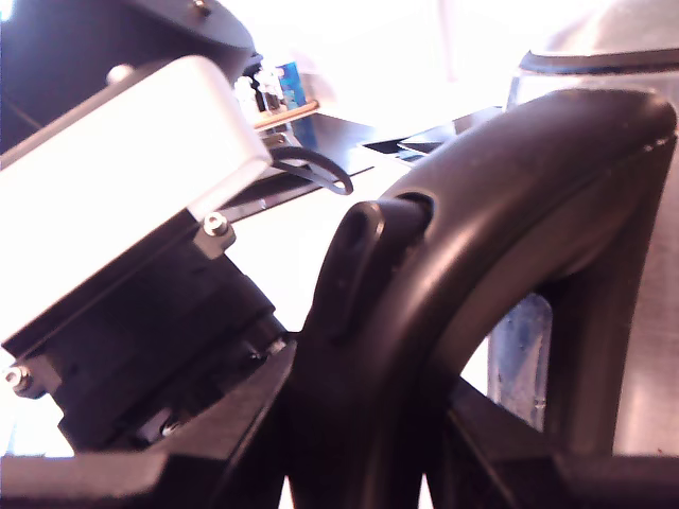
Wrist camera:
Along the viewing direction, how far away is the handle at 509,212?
7.8 cm.
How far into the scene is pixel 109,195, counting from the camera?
Pixel 109,195 sits about 9.5 cm away.
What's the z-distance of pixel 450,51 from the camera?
Estimated at 76.0 cm.
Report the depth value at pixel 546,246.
About 8.3 cm.
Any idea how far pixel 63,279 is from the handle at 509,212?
I get 8.4 cm.
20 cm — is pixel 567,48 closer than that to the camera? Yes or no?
Yes.
